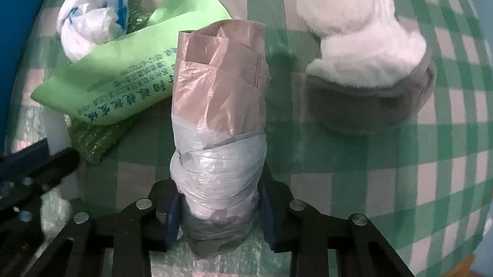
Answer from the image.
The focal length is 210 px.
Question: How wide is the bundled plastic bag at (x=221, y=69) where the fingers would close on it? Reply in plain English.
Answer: About 0.039 m across.

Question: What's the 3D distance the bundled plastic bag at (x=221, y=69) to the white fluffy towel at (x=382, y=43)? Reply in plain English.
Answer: Around 0.080 m, point to point.

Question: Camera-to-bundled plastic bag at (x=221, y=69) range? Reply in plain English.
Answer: Looks like 0.082 m.

